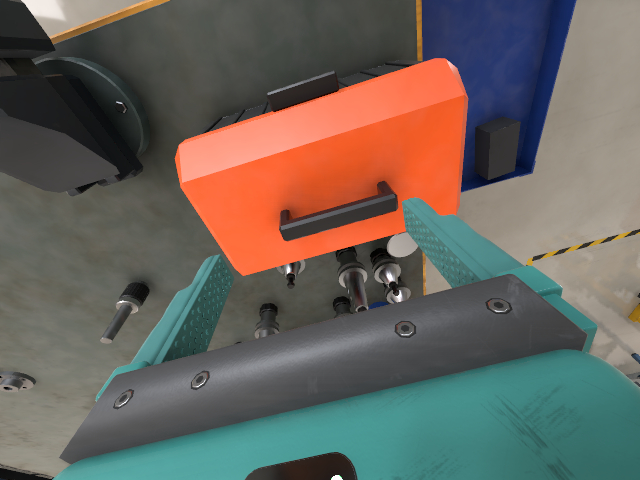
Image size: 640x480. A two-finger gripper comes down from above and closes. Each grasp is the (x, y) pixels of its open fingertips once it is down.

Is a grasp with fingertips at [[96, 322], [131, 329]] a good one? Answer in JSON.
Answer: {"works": true}

